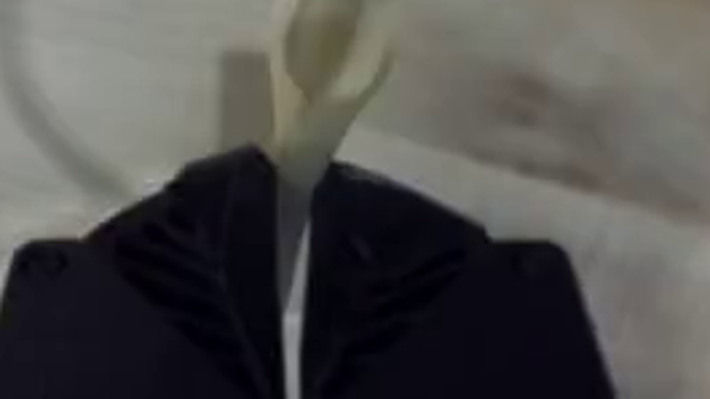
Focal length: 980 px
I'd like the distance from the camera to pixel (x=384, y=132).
27.1 centimeters
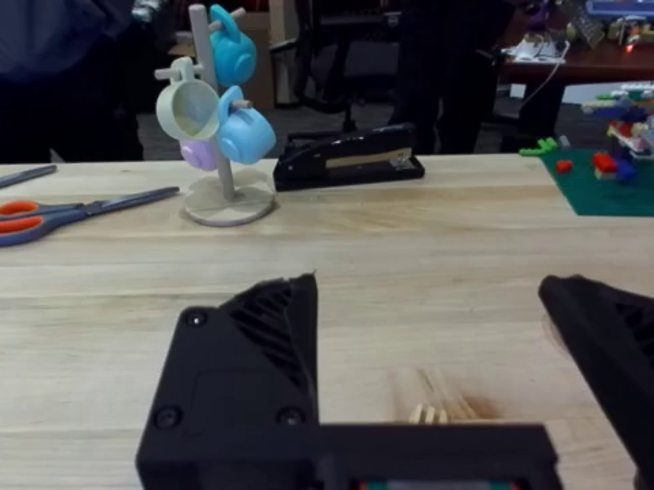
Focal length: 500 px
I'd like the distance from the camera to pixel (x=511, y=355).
38.2 centimeters
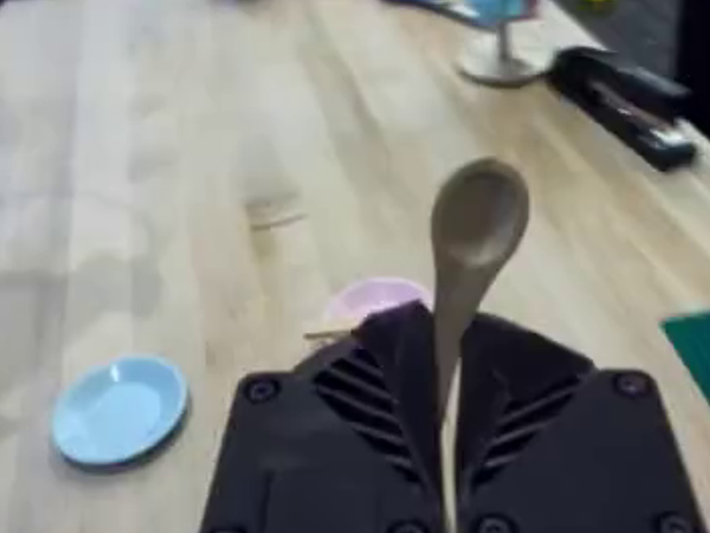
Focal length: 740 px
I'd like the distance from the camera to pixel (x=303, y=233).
55.9 centimeters
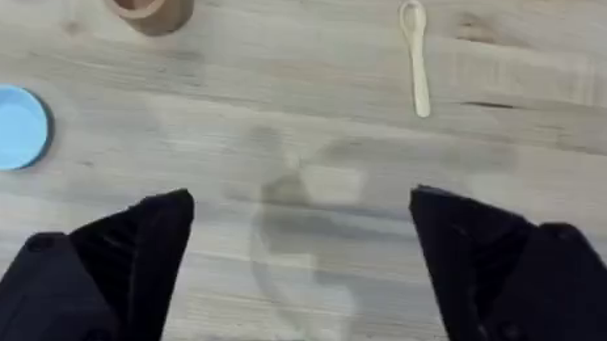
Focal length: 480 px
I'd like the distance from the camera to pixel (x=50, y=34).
45.0 centimeters
